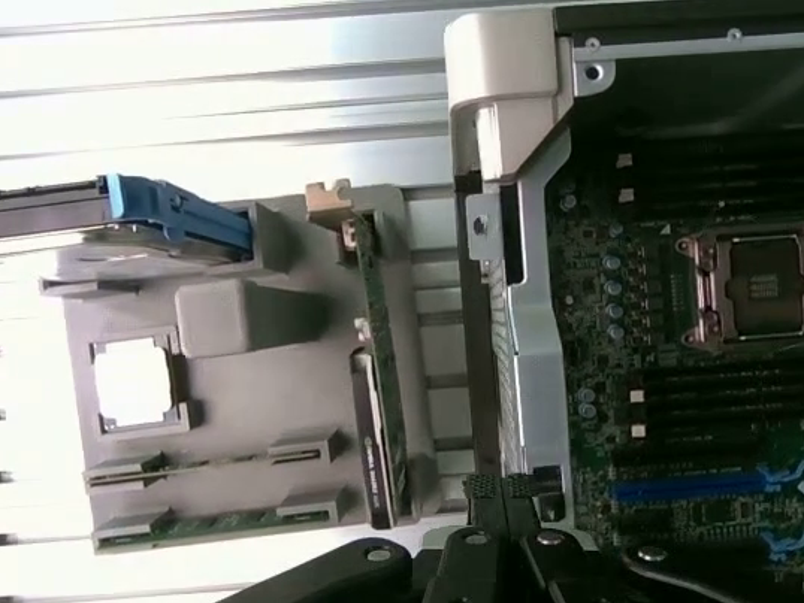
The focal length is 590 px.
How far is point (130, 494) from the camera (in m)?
0.363
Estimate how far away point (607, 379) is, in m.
0.353
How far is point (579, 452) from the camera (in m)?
0.354
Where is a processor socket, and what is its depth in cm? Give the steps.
Position in the image: (765, 291)
Opposite edges: (757, 226), (766, 345)
Size in the image = √((766 − 757)² + (345 − 226)²) = 119 px
Real size ≈ 7.2 cm
Depth = focal length × real size ÷ size in the image = 590 × 7.2 ÷ 119 = 35.7 cm
